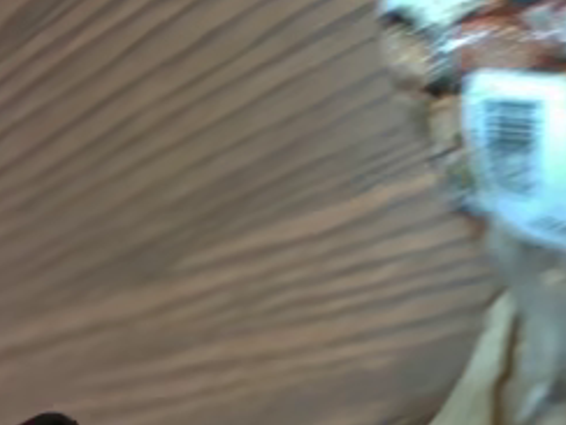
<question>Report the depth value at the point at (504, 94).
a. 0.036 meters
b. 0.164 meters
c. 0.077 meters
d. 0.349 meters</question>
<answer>b</answer>
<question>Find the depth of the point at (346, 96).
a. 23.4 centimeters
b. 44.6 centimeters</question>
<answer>a</answer>
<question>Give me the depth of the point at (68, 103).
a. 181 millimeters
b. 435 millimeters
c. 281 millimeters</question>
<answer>c</answer>
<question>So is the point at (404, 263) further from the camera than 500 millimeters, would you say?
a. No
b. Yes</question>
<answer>a</answer>
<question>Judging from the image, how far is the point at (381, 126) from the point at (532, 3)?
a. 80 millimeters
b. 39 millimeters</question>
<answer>a</answer>
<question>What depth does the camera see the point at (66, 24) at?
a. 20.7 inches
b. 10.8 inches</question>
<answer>b</answer>
